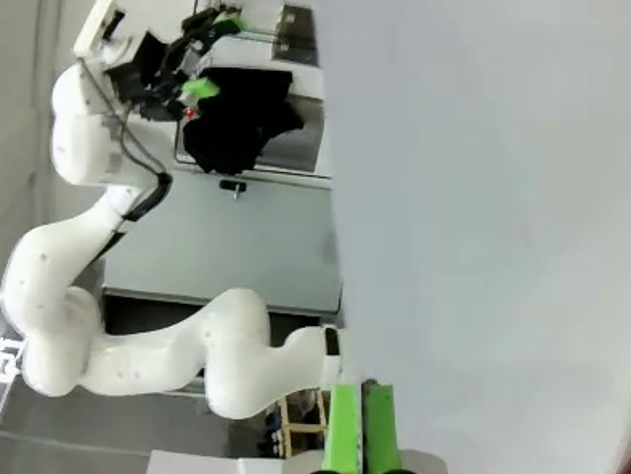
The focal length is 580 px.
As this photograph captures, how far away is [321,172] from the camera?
16.924 feet

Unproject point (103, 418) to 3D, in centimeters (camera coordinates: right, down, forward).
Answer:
(-163.8, 137.2, 409.2)

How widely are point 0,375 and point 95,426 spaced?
813mm

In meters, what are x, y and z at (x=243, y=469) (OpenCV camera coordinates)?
(-0.206, 0.637, 1.500)

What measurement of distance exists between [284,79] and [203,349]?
384.4cm

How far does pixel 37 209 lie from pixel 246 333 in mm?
4040

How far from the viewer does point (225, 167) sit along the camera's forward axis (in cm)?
471.1

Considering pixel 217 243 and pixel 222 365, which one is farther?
pixel 217 243

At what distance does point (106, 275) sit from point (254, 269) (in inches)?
55.33

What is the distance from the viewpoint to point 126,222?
89.2 cm

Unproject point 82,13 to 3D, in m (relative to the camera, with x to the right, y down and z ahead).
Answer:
(-1.850, -1.740, 4.077)

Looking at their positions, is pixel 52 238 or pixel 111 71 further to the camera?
pixel 52 238

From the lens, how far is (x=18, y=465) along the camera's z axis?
3.398 m

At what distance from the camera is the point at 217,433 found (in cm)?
451.7

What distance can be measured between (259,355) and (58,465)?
134.62 inches

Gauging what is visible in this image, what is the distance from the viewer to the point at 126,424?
4.163m

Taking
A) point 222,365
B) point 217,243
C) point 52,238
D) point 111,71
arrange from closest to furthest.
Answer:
point 111,71 < point 52,238 < point 222,365 < point 217,243

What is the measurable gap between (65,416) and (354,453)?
4443mm

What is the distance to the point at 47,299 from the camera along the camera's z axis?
867 mm

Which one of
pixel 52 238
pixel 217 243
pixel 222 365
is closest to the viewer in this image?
pixel 52 238

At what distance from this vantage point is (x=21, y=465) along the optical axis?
340.8 centimetres

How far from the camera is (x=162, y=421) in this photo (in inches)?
171.87
